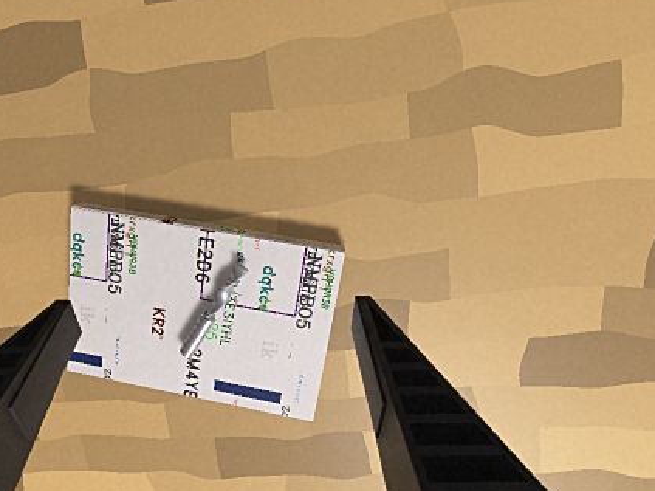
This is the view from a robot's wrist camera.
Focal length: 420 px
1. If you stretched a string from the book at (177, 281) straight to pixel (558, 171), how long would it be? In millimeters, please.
Approximately 241 mm
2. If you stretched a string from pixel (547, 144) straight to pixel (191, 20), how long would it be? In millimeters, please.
Approximately 221 mm
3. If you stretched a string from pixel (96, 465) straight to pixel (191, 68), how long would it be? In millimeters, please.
Approximately 315 mm
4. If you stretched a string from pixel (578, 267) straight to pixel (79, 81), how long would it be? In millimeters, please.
Approximately 331 mm
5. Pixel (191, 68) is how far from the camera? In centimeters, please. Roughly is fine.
Approximately 25 cm
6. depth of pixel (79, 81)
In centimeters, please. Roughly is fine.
Approximately 24 cm
